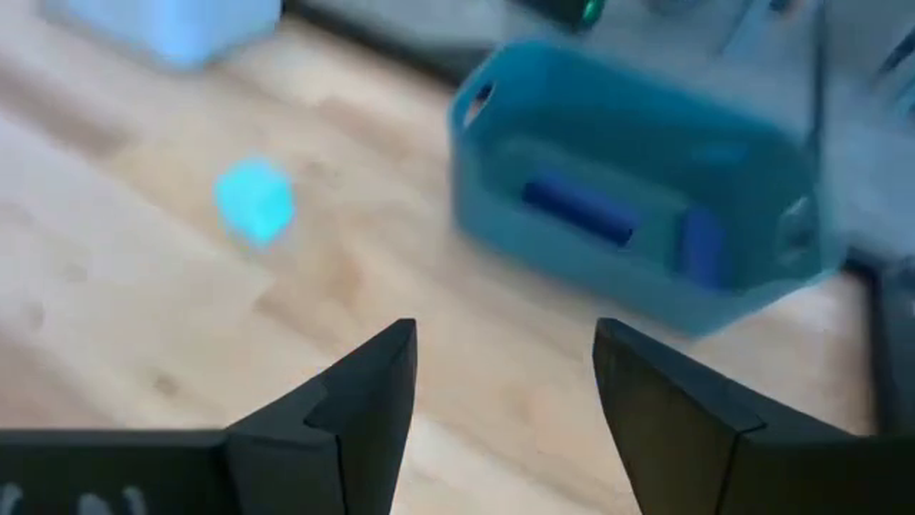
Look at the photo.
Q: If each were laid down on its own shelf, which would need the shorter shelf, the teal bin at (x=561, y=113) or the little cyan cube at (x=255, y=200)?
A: The little cyan cube.
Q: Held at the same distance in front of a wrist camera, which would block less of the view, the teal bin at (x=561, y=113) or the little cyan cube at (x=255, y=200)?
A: The little cyan cube.
